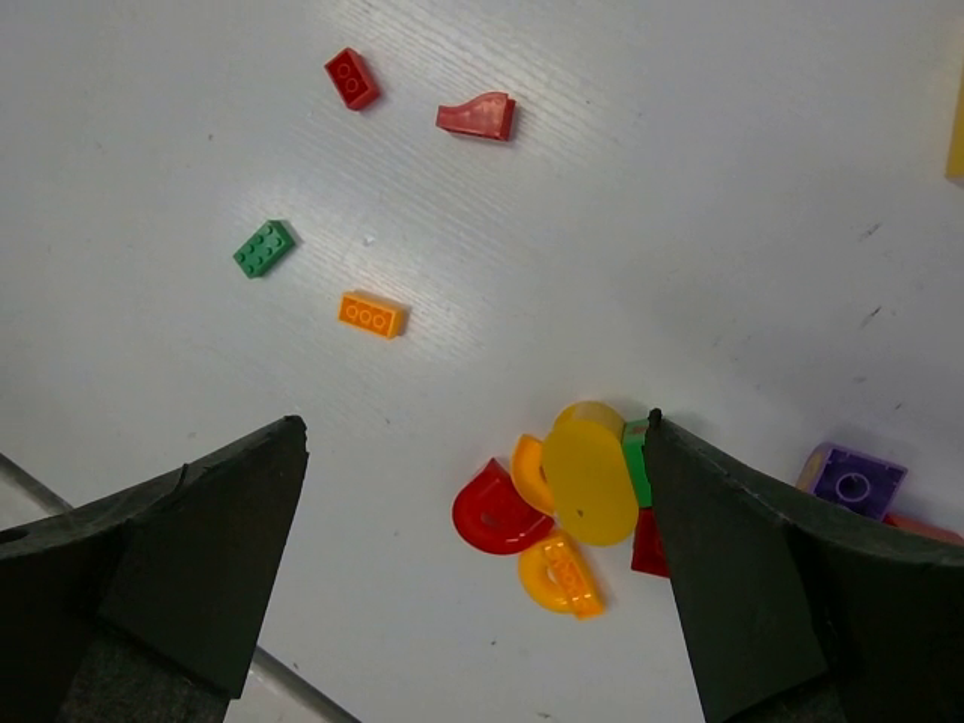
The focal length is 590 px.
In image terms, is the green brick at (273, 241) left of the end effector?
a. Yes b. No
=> a
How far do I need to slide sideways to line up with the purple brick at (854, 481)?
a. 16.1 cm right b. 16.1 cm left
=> a
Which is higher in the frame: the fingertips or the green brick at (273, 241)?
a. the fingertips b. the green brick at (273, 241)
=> b
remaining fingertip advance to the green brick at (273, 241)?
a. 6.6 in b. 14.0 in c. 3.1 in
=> a
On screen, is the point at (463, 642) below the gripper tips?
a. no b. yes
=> b
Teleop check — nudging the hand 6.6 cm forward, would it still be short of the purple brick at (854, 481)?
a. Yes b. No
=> b
